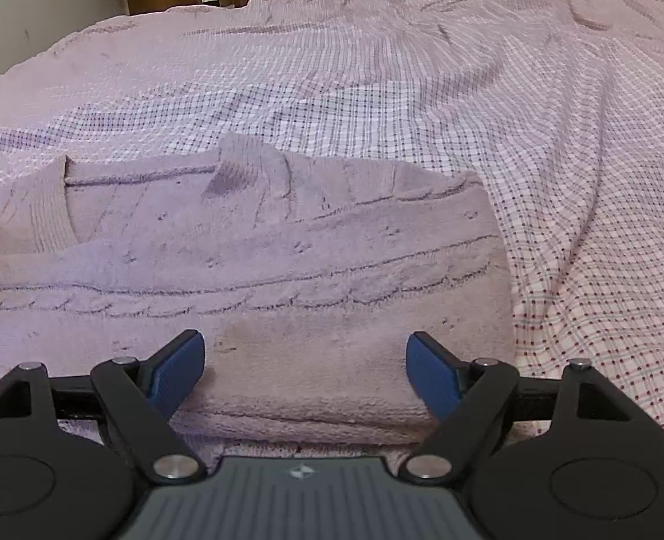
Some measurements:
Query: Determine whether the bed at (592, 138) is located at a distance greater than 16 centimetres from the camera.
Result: Yes.
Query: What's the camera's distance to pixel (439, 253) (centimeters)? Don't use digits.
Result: Twenty-two centimetres.
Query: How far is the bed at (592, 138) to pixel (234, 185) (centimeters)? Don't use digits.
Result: Thirty centimetres.
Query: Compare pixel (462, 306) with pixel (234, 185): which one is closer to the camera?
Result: Pixel (462, 306).
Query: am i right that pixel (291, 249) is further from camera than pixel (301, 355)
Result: Yes.
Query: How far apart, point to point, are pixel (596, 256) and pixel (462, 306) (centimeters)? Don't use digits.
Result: Twelve centimetres.
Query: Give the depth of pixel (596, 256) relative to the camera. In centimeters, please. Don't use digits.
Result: Twenty-three centimetres.
